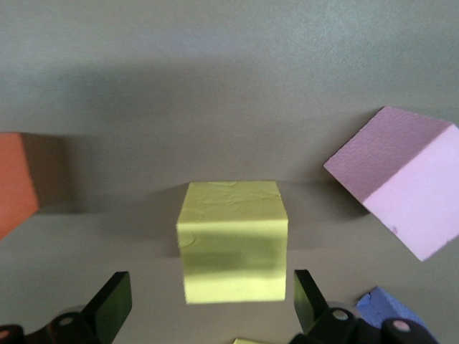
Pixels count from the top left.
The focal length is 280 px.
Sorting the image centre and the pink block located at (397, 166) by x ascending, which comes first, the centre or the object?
The centre
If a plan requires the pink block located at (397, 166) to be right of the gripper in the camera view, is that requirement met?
Yes
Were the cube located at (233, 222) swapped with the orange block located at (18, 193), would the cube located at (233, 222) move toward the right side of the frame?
No
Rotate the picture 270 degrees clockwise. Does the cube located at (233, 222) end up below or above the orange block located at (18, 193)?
Above
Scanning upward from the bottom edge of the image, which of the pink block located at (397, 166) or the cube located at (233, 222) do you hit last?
The pink block
